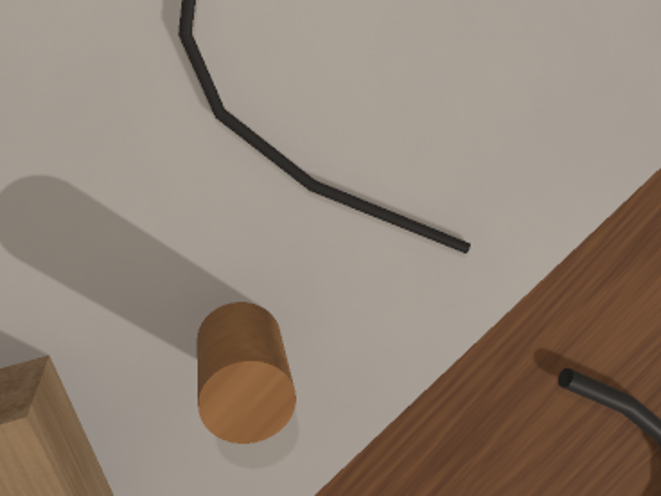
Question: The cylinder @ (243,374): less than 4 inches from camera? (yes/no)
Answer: No

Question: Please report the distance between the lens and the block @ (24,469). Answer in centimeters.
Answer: 17 centimeters

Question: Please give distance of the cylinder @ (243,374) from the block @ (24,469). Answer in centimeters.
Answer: 6 centimeters

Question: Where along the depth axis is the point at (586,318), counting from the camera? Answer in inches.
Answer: 9 inches

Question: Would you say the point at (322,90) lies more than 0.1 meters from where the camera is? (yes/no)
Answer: Yes

